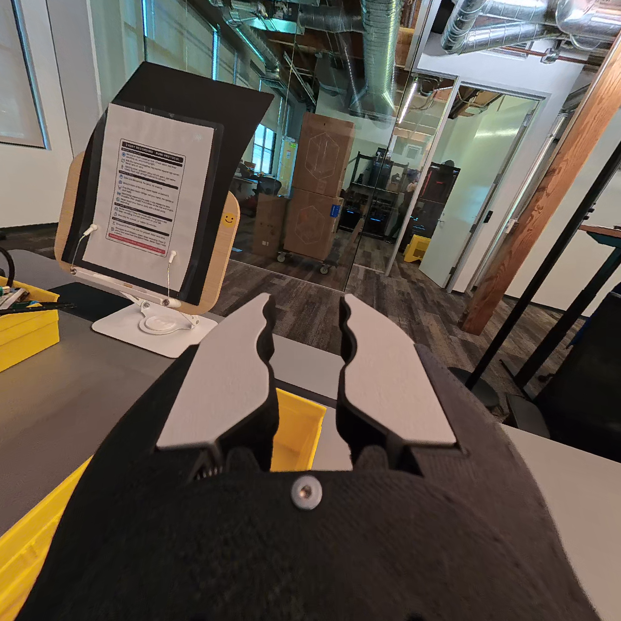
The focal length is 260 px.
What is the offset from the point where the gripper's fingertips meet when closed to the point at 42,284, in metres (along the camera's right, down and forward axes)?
(-0.675, -0.060, 0.512)

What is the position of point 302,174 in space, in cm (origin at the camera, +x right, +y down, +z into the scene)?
(-8.7, -150.1, 287.6)

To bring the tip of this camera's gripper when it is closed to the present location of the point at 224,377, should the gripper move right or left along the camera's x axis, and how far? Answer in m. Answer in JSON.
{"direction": "left", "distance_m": 0.025}

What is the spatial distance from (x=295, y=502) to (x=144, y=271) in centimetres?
53.5

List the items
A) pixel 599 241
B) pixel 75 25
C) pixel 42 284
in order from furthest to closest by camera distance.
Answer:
1. pixel 75 25
2. pixel 599 241
3. pixel 42 284

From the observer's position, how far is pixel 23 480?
1.027 ft

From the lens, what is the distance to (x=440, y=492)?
0.165 feet

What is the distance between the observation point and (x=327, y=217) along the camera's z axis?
300.4 cm

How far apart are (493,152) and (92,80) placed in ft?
15.080

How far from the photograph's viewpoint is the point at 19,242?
235.2 cm

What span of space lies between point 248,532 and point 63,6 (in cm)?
403.9

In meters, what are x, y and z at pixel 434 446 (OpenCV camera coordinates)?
(0.030, 0.032, 0.062)

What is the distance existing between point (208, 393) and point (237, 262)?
3.224 m

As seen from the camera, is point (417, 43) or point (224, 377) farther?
point (417, 43)

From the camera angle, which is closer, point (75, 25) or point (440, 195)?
point (75, 25)

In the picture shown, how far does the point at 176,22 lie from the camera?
358.8 cm

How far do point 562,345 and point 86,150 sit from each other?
4.339m

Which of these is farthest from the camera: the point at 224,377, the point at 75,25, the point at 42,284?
the point at 75,25

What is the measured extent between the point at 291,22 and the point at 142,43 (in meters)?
1.878

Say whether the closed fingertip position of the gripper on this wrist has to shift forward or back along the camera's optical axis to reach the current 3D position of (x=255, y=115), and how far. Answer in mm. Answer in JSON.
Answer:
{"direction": "forward", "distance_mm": 339}

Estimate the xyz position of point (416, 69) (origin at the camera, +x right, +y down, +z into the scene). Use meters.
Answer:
(1.199, -2.717, 2.940)

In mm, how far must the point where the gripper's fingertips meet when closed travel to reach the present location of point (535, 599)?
123

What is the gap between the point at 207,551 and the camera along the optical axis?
43mm

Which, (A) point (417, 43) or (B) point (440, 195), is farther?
(B) point (440, 195)

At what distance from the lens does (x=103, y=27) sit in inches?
98.20

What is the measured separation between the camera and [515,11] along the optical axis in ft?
7.175

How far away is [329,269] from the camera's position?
3585 millimetres
